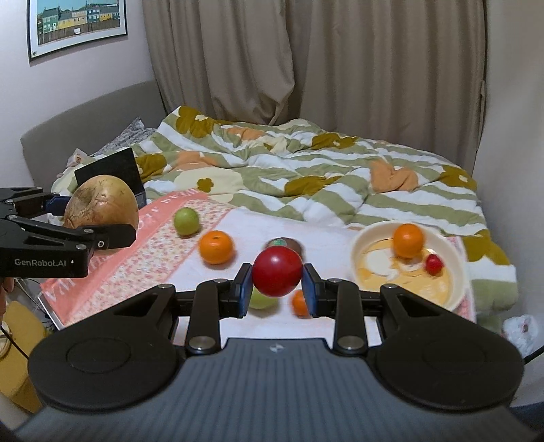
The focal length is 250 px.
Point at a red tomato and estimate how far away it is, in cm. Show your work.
Location: (277, 271)
Endpoints: (275, 297), (279, 245)
Apparent size = √((279 - 275)² + (297 - 245)²) = 52 px
Physical size ≈ 2.9 cm
Distance = focal length × physical size / apparent size = 250 × 2.9 / 52 = 13.9 cm
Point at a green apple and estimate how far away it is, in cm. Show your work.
Location: (186, 221)
Endpoints: (182, 207), (191, 236)
Apparent size = √((191 - 182)² + (236 - 207)²) = 30 px
Physical size ≈ 5.7 cm
Distance = focal length × physical size / apparent size = 250 × 5.7 / 30 = 47.5 cm
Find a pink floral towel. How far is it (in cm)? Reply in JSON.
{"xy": [136, 258], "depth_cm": 41.1}
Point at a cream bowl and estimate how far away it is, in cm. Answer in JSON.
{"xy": [452, 272], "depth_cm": 32.6}
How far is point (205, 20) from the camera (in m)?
1.20
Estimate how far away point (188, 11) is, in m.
1.19
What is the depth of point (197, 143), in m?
1.18
